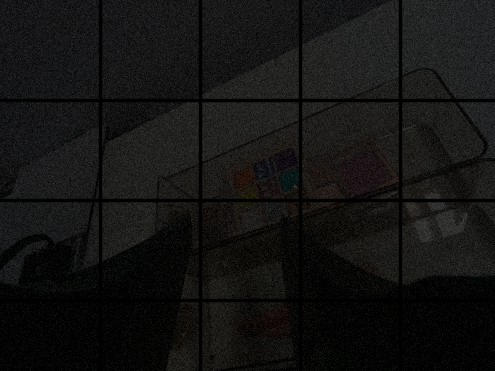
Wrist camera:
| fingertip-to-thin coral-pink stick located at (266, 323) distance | 12 cm |
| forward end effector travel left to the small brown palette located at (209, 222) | 6 cm |
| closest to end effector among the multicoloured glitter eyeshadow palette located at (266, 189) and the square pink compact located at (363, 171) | The multicoloured glitter eyeshadow palette |
